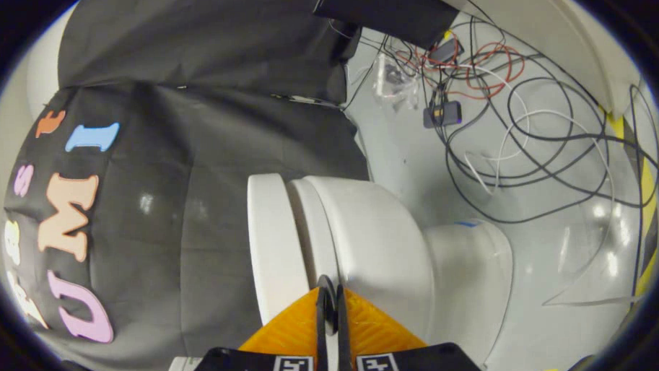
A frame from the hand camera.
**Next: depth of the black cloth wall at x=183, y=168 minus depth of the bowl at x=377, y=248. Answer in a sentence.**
Behind the bowl at x=377, y=248, at a greater camera distance, sits the black cloth wall at x=183, y=168, by 51 cm.

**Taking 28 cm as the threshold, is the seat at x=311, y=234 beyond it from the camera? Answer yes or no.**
no

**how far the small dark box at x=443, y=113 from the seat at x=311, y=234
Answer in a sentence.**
In the real scene, the small dark box at x=443, y=113 and the seat at x=311, y=234 are separated by 54 cm, point to point.

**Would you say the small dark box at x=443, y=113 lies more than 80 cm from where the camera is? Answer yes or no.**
no

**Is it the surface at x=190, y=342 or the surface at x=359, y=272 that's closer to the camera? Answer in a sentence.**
Between the surface at x=359, y=272 and the surface at x=190, y=342, the nearer to the camera turns out to be the surface at x=359, y=272.

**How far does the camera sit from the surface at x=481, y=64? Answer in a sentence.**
Relative to the camera, the surface at x=481, y=64 sits at a depth of 39 cm.

